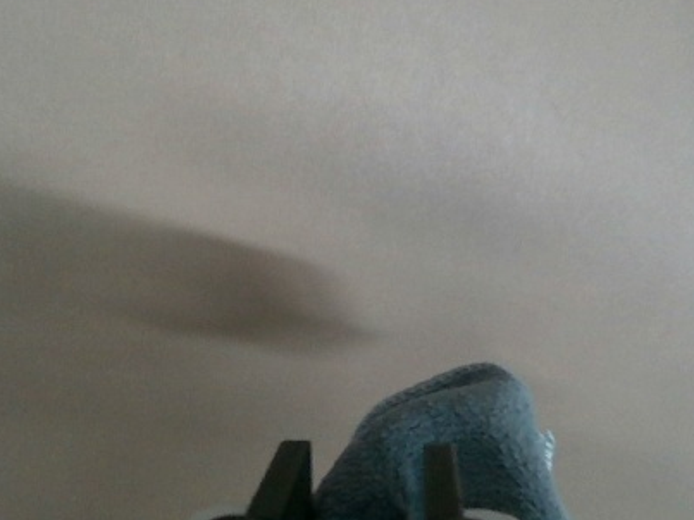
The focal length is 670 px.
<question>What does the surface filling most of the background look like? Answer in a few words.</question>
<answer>A plain, light beige-grey surface</answer>
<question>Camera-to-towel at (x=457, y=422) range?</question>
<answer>17.8 centimeters</answer>
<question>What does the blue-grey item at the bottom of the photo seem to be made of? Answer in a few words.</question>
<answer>Soft, fuzzy fabric</answer>
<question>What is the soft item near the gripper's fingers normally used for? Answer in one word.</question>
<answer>Drying</answer>
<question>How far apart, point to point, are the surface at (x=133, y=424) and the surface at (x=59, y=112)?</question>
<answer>15.0 centimeters</answer>
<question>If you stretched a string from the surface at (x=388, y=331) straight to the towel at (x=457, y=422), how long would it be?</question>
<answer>18.2 centimeters</answer>
